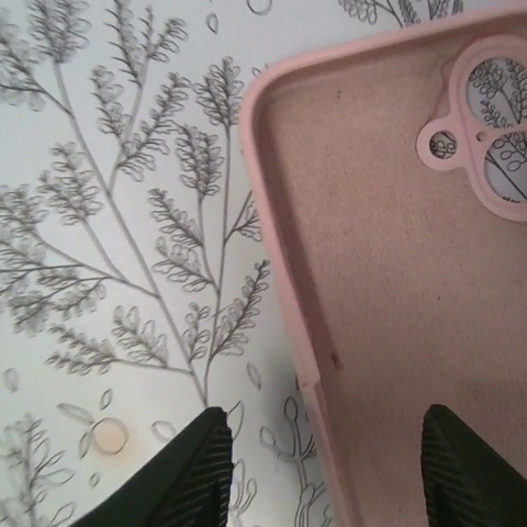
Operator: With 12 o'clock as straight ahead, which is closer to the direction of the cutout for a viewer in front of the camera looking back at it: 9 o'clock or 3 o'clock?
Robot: 9 o'clock
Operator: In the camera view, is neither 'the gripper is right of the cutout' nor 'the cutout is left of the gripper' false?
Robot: no
